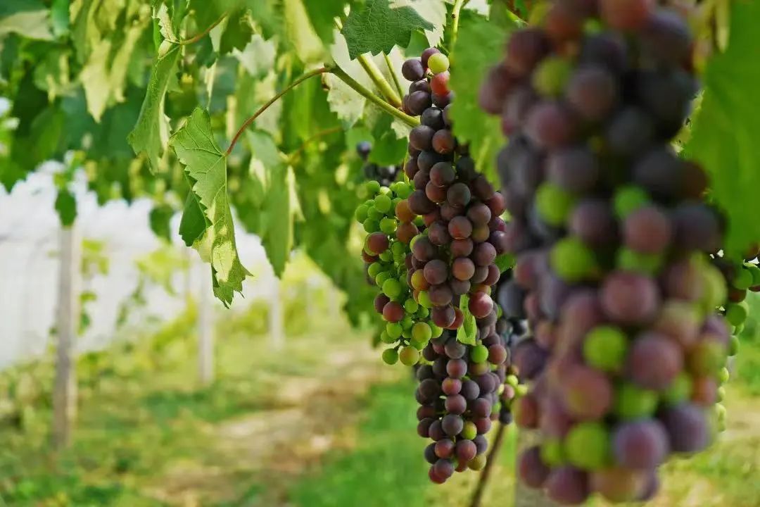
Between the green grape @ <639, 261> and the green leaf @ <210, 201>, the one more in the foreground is the green grape.
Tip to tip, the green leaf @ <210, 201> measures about 11 centimetres.
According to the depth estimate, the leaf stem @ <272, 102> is 65 centimetres from the camera.
